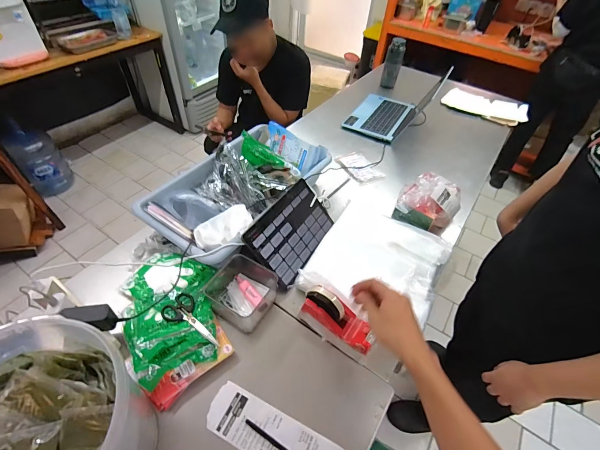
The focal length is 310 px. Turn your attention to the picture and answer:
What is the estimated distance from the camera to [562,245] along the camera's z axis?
2.226 ft

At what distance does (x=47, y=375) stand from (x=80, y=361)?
0.04 m

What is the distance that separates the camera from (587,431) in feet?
4.26

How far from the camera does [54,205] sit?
6.352ft

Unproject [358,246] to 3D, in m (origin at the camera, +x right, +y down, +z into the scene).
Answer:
(0.151, 0.055, 0.790)

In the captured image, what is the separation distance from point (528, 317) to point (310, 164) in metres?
0.69

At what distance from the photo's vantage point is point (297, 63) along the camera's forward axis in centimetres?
138.3

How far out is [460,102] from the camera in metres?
1.50

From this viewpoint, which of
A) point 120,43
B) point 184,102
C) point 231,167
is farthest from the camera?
point 184,102

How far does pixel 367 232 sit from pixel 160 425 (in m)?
0.61

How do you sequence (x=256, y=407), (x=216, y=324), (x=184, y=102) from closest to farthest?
(x=256, y=407) → (x=216, y=324) → (x=184, y=102)

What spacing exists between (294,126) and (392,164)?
45.7 centimetres

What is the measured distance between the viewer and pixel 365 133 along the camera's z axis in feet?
3.89

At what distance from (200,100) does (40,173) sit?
4.152ft

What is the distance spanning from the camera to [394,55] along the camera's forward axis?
4.715 ft

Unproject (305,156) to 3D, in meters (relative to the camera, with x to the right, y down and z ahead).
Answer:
(0.016, -0.210, 0.931)

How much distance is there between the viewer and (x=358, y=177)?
39.82 inches

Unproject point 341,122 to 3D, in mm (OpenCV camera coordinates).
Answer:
(169, -422, 1258)

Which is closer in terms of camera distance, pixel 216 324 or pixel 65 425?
pixel 65 425

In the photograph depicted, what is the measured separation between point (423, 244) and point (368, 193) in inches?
9.64

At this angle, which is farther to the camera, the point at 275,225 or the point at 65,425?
the point at 275,225

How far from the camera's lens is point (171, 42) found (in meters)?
2.19

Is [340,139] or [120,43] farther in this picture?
[120,43]
